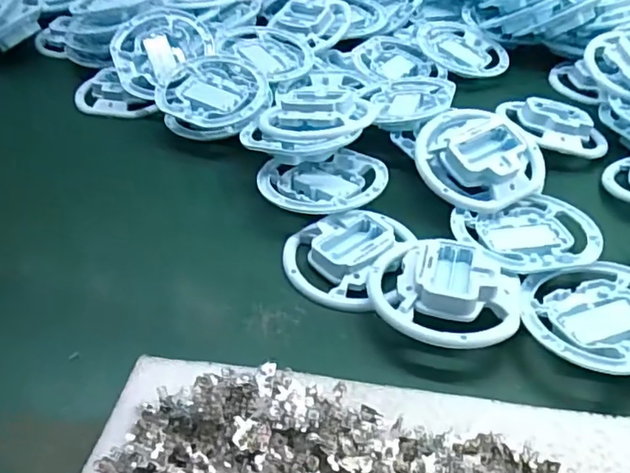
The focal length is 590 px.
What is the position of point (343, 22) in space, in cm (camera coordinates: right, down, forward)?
(3.4, -25.1, 69.6)

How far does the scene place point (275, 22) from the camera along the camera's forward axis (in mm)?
714

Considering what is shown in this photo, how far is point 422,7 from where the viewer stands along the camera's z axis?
0.790 metres

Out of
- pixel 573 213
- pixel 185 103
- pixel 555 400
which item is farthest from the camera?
pixel 185 103

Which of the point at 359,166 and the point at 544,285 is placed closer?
the point at 544,285

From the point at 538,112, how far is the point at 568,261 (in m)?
0.190

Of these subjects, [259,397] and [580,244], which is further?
[580,244]

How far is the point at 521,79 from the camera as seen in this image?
689 millimetres

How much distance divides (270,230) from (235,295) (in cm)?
7.3

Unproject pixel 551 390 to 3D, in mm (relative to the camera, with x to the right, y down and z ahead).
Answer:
(151, 99, 381)

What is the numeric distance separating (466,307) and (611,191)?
0.233m

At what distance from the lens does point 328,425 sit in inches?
12.74

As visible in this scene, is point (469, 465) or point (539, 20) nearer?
point (469, 465)

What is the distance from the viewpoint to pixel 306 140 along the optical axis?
0.504m

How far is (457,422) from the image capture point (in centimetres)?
33.6

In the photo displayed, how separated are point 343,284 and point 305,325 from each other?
0.138 ft

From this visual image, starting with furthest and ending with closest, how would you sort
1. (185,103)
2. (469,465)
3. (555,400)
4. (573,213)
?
(185,103) → (573,213) → (555,400) → (469,465)

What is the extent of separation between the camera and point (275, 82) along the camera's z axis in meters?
0.607

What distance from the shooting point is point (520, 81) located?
68.7 cm

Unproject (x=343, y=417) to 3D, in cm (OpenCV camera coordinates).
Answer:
(1.6, 10.1, 33.0)

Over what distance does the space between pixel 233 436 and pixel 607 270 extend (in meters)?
0.285

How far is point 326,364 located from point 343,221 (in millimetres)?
122

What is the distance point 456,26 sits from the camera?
28.77 inches
